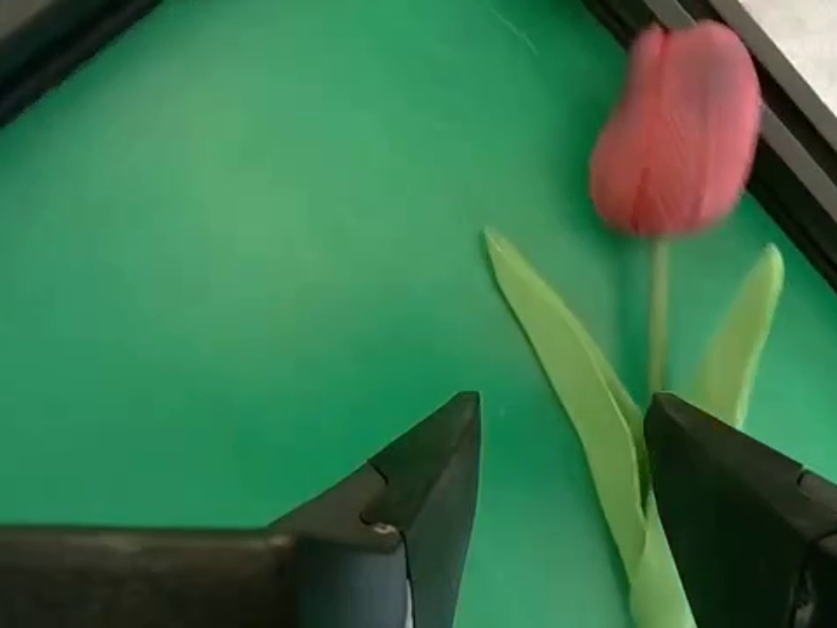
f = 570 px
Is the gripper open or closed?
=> The gripper is open.
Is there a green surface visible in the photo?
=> Yes, a green surface fills much of the view.
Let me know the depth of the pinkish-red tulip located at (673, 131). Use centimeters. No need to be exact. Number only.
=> 12
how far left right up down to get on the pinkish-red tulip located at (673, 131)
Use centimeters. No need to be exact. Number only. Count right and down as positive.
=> [+3, -5]
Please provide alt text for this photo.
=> A red tulip with pale green leaves lies on a green surface near the dark fingers of a gripper.
